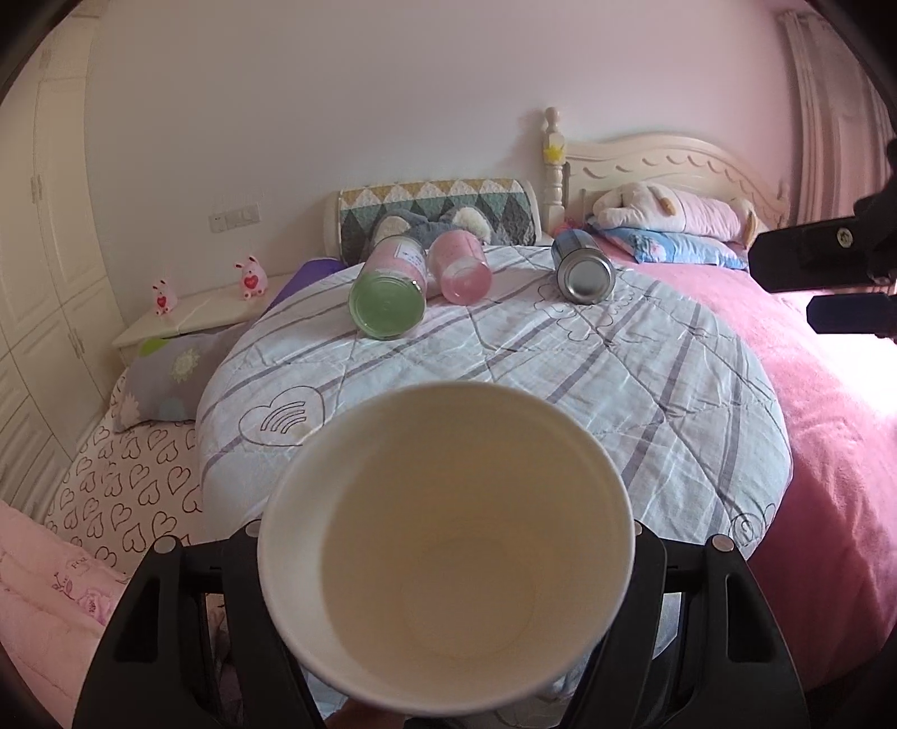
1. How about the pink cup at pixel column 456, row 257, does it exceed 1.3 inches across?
Yep.
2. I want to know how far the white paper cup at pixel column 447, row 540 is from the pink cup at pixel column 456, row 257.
29.3 centimeters.
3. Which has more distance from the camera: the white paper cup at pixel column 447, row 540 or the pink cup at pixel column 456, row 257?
The pink cup.
